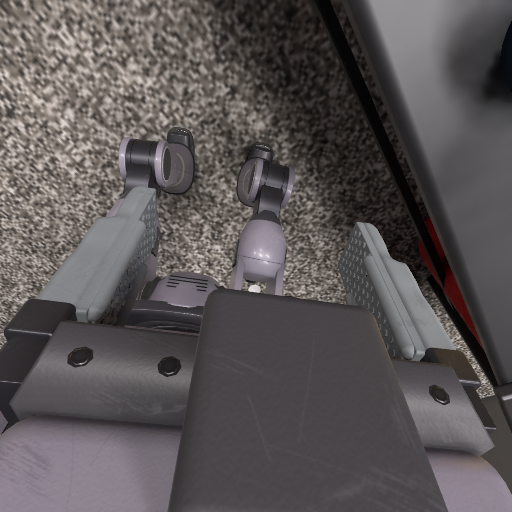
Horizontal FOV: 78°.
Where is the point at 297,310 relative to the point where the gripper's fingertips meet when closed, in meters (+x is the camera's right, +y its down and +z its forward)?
(0.008, 0.023, -0.103)

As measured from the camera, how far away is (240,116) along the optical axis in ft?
3.67

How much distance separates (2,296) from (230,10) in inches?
68.35

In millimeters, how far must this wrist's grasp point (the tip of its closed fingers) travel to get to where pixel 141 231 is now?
57

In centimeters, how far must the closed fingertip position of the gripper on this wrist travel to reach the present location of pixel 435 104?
27.8

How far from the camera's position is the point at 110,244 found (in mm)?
107

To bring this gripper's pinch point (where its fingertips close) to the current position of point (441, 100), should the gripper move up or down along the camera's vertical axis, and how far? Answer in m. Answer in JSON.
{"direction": "up", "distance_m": 0.141}

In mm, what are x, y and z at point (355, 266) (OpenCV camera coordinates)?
(46, 5, 147)

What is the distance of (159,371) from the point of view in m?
0.07

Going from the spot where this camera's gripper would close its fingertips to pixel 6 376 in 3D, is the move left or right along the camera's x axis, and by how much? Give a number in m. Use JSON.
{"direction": "left", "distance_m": 0.053}

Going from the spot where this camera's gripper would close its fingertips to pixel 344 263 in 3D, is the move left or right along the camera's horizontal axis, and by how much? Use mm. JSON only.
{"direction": "right", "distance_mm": 45}

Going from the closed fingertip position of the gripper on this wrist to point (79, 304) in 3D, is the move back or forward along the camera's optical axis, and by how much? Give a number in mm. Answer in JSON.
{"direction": "back", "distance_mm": 71}

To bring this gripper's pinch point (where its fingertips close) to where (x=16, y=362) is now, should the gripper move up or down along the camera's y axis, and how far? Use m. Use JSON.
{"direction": "down", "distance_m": 0.037}

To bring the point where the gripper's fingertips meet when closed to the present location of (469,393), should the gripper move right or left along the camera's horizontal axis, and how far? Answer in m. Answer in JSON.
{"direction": "right", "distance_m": 0.059}

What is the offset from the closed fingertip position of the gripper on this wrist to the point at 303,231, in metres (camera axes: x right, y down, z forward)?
(0.212, -0.096, 1.258)

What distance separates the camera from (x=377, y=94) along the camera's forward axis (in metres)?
1.07

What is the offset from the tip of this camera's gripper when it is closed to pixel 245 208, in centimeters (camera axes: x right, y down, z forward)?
(-4.4, -18.8, 118.7)

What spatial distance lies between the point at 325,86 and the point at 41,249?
141.0 centimetres

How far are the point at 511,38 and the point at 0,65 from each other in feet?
4.45

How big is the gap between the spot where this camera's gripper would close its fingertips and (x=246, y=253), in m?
0.55
